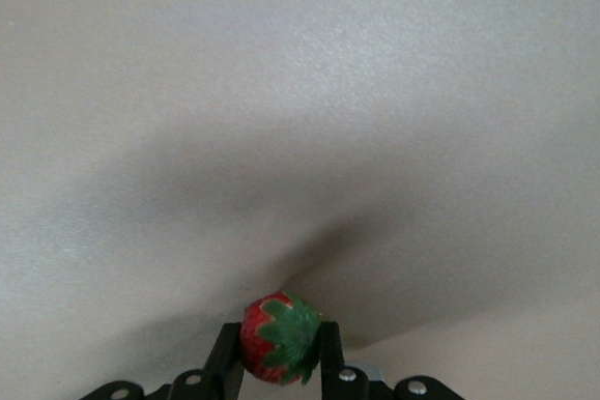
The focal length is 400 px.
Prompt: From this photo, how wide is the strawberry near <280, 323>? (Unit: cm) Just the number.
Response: 2.7

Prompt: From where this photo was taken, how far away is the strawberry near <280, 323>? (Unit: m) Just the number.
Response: 0.138

